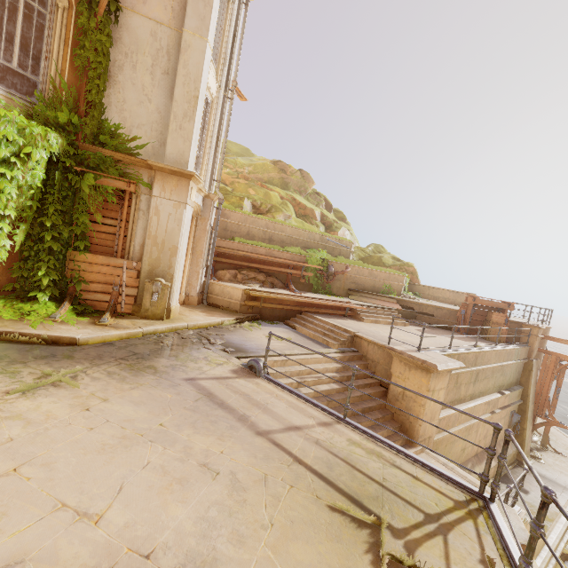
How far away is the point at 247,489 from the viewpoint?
3.19 metres

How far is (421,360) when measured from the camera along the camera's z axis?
303 inches

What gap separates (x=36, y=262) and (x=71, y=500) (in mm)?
6896

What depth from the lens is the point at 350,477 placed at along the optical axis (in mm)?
3686

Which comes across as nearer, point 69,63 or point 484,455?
point 69,63

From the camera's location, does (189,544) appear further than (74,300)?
No

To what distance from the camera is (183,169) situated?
27.3 feet

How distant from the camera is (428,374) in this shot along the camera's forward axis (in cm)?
768

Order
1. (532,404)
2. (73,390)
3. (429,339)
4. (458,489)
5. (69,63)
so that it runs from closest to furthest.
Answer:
1. (458,489)
2. (73,390)
3. (69,63)
4. (429,339)
5. (532,404)

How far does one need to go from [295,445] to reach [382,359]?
6.02m

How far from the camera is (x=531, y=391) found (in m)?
14.5

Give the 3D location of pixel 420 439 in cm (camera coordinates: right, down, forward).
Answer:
(378, 432, 787)

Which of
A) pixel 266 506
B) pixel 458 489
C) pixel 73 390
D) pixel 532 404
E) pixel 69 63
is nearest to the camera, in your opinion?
pixel 266 506

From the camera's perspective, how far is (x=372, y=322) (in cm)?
1337

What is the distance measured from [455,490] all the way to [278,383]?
332 centimetres

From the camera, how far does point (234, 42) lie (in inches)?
431

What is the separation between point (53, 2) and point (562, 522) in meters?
23.2

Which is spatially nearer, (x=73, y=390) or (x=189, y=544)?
(x=189, y=544)

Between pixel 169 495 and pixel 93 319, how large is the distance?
6.07 metres

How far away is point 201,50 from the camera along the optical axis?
27.3ft

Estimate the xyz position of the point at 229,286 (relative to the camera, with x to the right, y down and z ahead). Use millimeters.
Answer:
(-2261, 92, 11766)

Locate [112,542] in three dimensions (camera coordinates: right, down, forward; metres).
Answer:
(-1.44, 2.18, 2.39)

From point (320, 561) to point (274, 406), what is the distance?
8.66 feet
